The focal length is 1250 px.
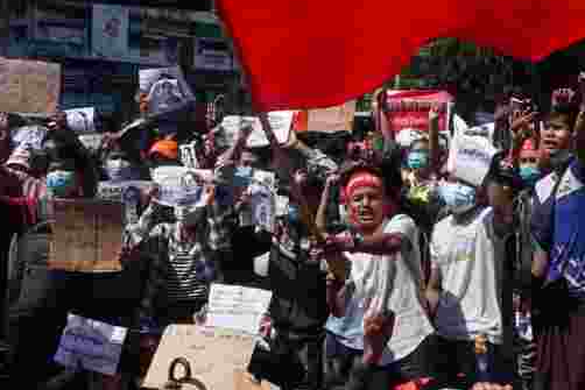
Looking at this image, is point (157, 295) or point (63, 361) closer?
point (63, 361)

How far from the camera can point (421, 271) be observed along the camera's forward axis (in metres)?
5.69

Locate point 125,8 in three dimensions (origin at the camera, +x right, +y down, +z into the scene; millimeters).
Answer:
(-6564, -7355, 50105)

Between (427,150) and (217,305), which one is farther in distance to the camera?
(427,150)

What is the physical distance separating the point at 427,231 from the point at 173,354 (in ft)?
5.36

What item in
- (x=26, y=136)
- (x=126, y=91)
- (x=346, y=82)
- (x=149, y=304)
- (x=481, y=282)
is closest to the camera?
(x=346, y=82)

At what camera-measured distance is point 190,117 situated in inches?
465

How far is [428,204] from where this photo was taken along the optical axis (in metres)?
6.86

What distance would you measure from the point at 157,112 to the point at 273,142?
5.19 meters

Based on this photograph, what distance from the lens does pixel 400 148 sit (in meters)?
7.71

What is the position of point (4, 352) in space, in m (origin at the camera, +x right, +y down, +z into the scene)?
(-1.72, 0.94, 7.70)

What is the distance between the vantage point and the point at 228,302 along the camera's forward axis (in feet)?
19.6

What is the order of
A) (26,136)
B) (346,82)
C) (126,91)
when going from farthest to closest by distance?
1. (126,91)
2. (26,136)
3. (346,82)

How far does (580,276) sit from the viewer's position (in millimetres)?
5437

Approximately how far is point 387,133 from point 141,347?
1881 mm

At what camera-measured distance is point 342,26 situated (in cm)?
433

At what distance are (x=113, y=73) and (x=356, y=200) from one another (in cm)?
4483

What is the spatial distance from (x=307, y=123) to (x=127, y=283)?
2.59m

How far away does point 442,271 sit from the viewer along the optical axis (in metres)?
5.84

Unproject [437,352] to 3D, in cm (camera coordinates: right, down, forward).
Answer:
(64, 70, 556)

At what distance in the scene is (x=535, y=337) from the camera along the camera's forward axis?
5.66 metres

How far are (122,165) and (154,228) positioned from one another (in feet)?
3.24

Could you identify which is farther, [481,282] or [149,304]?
[149,304]
